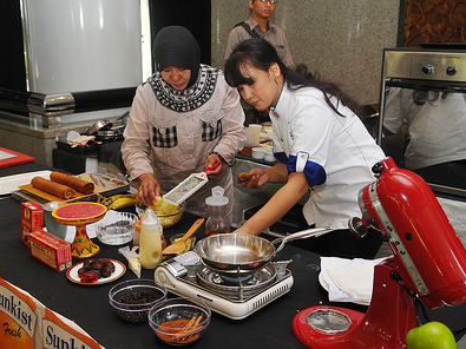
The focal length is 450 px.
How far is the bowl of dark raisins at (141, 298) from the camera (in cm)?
121.2
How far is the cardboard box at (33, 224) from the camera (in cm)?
157.5
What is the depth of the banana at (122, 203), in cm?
194.0
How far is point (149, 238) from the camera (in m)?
1.418
